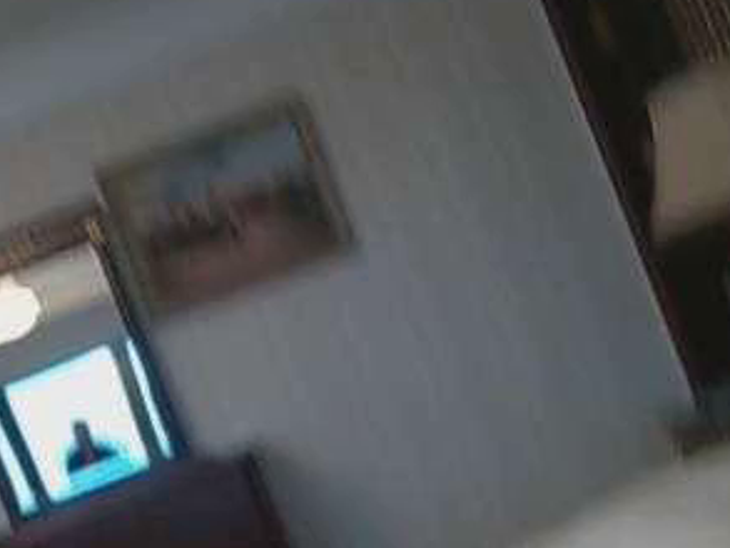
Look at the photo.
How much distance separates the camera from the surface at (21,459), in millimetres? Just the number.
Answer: 3364
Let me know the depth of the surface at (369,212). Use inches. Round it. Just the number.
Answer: 143
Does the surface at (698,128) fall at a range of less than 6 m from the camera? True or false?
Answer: true
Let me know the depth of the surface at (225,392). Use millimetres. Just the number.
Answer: 3492
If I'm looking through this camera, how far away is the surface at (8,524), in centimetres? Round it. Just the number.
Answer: 334
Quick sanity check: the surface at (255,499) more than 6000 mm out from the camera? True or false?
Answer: false
